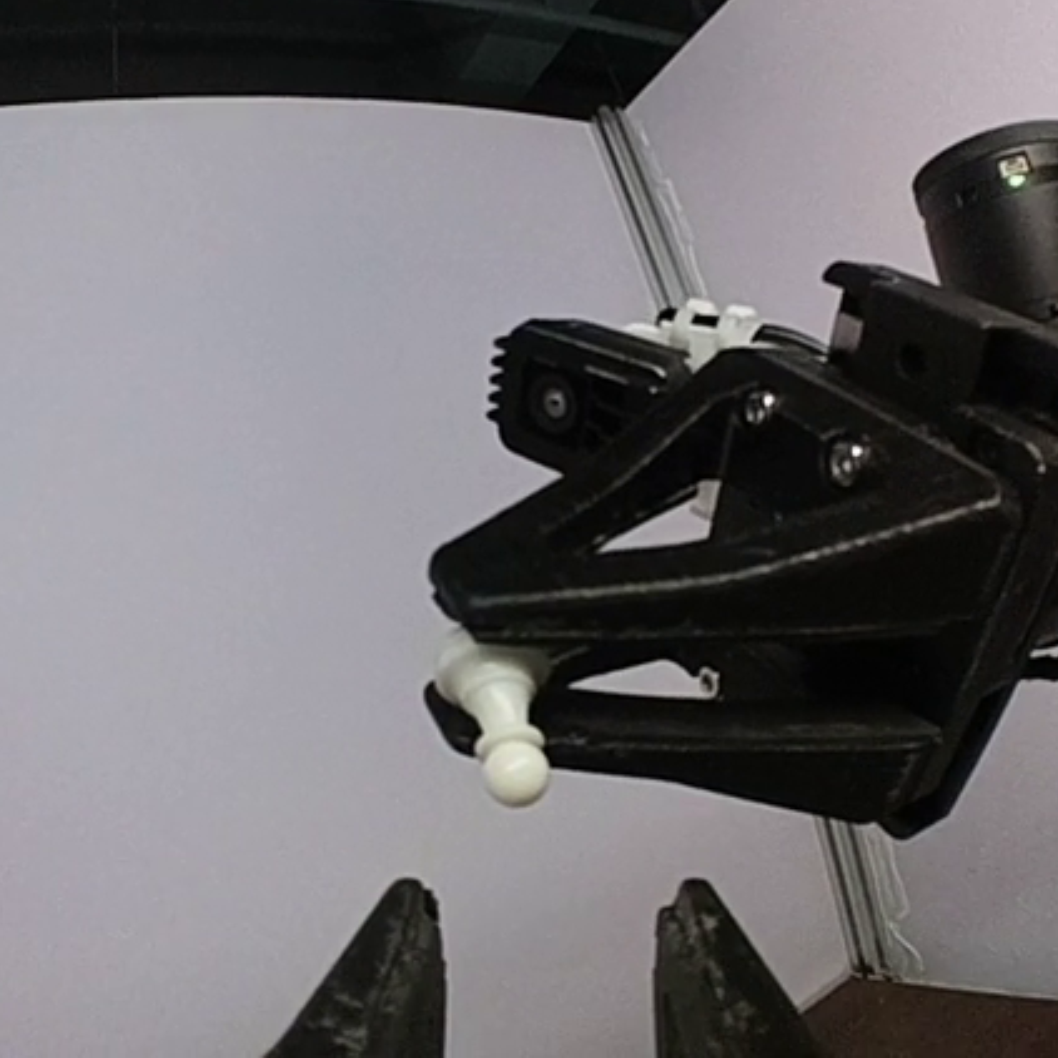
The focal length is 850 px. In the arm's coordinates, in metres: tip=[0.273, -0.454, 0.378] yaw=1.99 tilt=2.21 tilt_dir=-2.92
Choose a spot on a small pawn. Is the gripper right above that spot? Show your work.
Small pawn: pixel (495, 680)
Spot straight below the gripper: (550, 919)
Error right in the picture ≈ -0.001 m
Error up in the picture ≈ 0.013 m
Picture right, in the arm's axes = (cos(yaw), sin(yaw)) = (cos(1.99), sin(1.99)) = (-0.407, 0.913)
Picture up, in the arm's axes = (-sin(yaw), cos(yaw)) = (-0.913, -0.407)
Move = error right × picture right + error up × picture up = -0.001 × (-0.407, 0.913) + 0.013 × (-0.913, -0.407) = (-0.011, -0.006) m
Target = tip + move = (0.273, -0.454) + (-0.011, -0.006) = (0.262, -0.460) m
Length of the move = √((-0.011)² + (-0.006)²) = 0.013 m
Lined up (within 0.02 m)? 0.013 < 0.02, so yes
